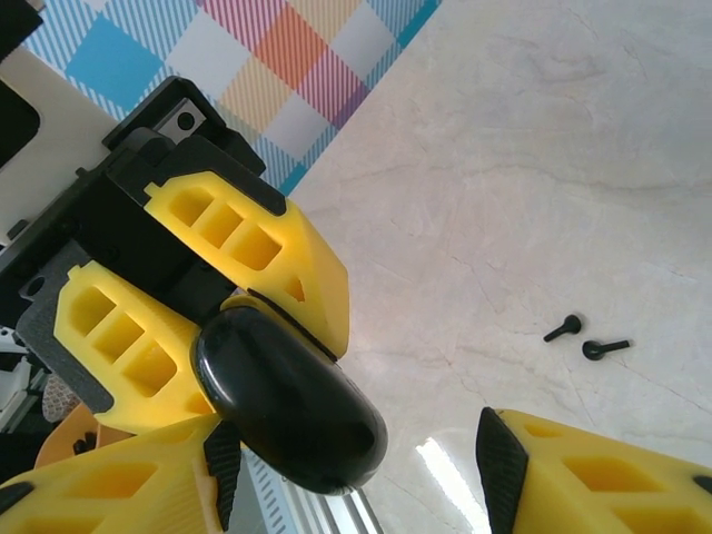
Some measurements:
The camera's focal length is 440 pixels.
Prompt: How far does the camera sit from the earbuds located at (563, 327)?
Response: 14.1in

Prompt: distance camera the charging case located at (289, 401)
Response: 3.1in

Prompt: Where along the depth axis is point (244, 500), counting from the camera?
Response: 21.0in

